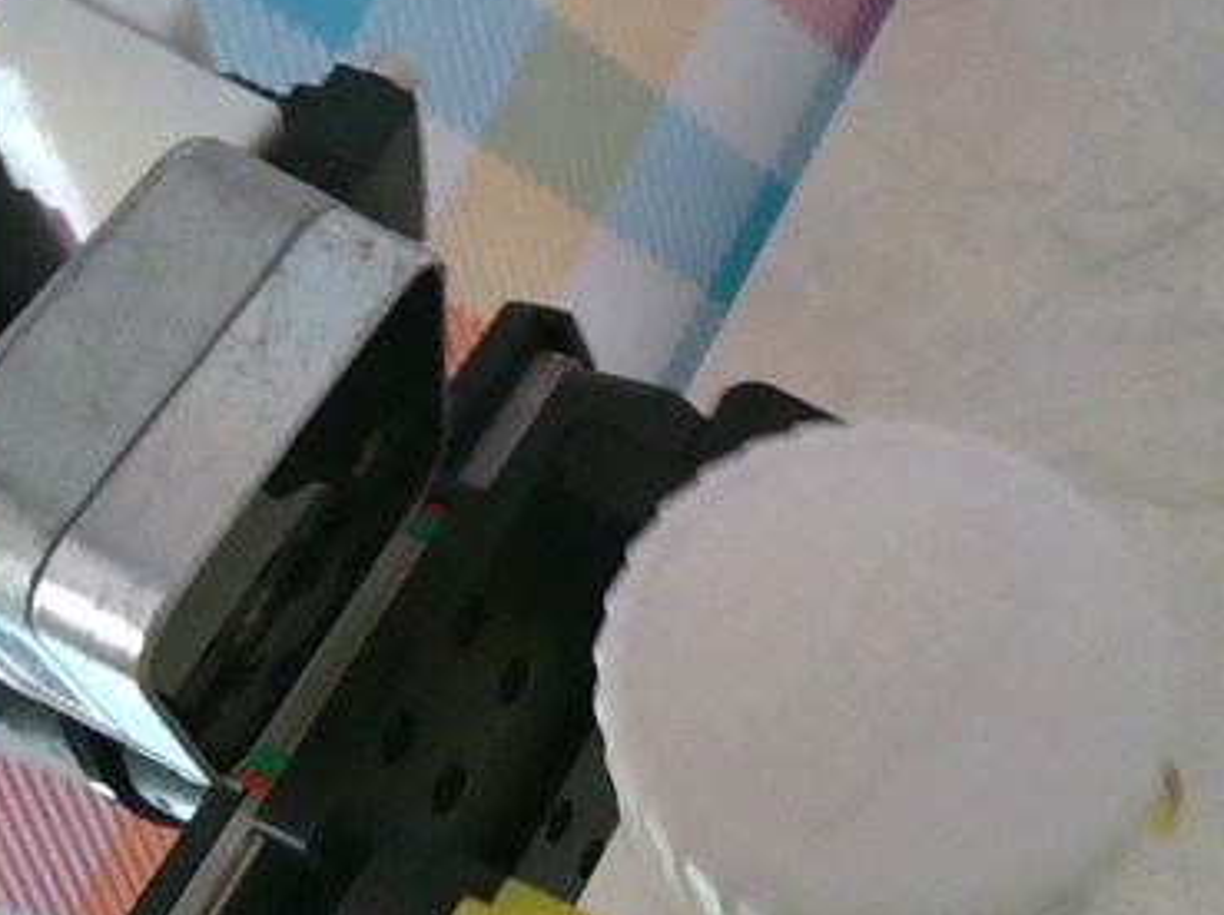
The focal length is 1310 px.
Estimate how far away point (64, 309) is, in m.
0.094
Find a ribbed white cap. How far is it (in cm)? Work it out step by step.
Position in the image: (884, 648)
Edge pixels: (598, 719), (1169, 719)
Size in pixels = 1169 - 598 = 571 px
True size: about 3.9 cm
Depth = focal length * true size / size in pixels = 1310 * 3.9 / 571 = 8.9 cm
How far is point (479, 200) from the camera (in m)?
0.763
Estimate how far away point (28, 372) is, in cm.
9.2
